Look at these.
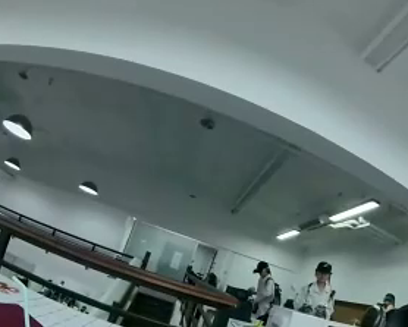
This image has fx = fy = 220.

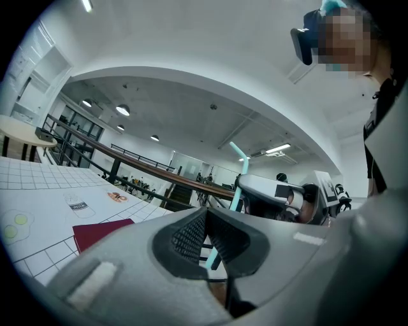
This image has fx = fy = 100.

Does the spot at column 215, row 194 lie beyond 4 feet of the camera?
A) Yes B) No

B)

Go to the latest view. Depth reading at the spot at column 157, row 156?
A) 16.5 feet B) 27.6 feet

A)

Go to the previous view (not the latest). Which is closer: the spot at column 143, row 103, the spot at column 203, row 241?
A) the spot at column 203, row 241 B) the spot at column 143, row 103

B)

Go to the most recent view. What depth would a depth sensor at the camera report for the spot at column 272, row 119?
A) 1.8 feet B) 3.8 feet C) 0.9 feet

B)

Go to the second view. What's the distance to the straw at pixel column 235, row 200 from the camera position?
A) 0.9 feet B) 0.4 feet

B)

